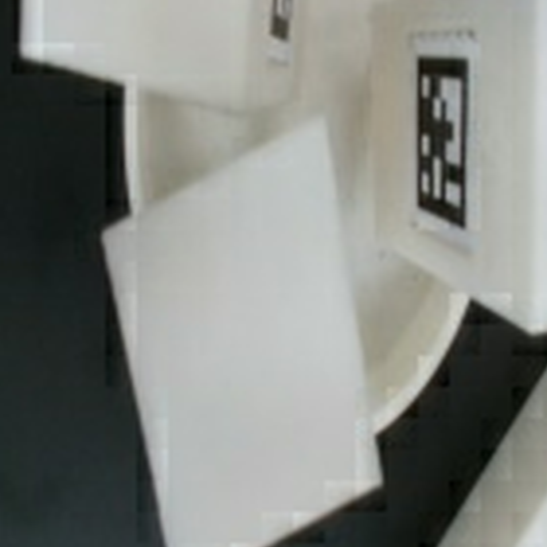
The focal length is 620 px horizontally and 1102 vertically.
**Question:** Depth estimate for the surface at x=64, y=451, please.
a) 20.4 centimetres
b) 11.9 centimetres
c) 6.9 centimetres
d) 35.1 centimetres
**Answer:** a)

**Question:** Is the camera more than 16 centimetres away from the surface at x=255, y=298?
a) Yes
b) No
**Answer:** b)

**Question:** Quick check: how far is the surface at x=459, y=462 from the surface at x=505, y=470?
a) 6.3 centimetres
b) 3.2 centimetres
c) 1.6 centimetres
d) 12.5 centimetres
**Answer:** c)

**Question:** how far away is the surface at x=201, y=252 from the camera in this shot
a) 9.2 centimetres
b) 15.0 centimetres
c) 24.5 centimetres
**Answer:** a)

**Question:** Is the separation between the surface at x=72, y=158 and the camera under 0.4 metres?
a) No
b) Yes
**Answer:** b)

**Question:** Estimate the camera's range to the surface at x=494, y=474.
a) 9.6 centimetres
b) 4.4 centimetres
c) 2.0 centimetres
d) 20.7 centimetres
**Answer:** d)

